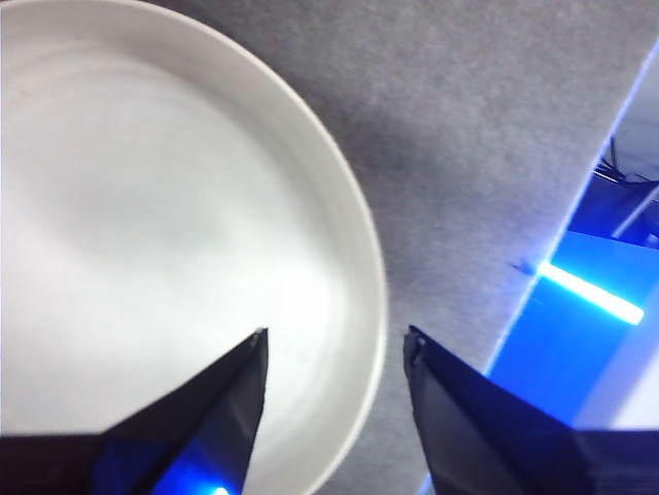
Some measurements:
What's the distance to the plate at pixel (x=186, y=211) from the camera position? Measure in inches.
That's 7.3 in.
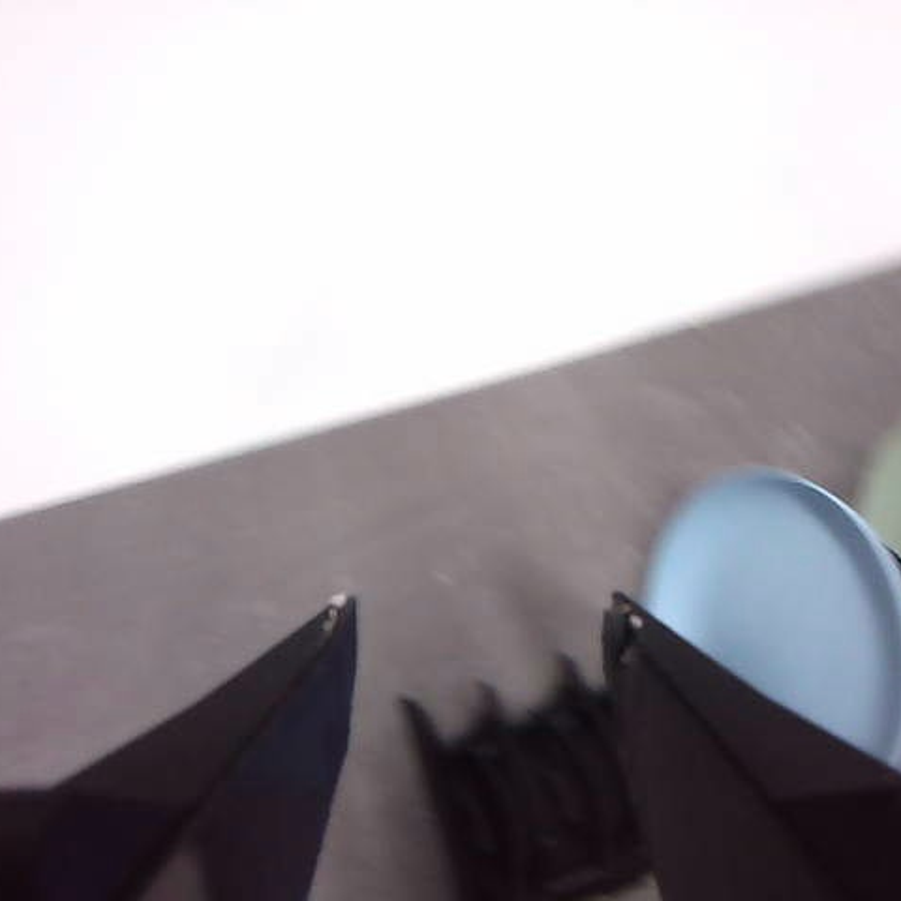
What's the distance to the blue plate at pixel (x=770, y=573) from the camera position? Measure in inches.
That's 20.8 in.
